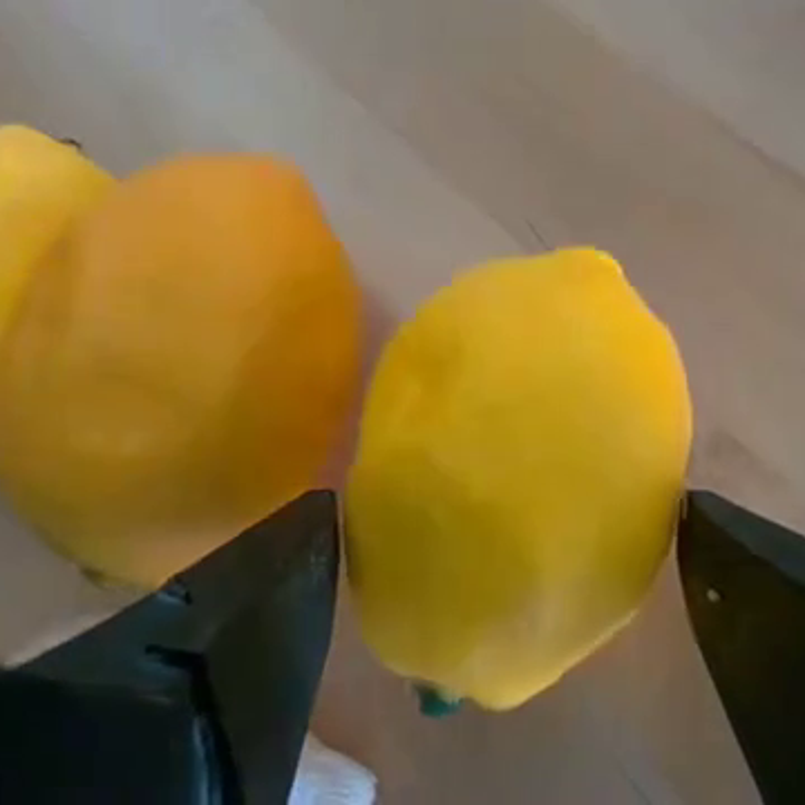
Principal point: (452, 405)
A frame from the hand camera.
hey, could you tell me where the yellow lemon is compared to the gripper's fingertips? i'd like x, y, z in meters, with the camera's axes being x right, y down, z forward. (-0.002, -0.009, -0.016)
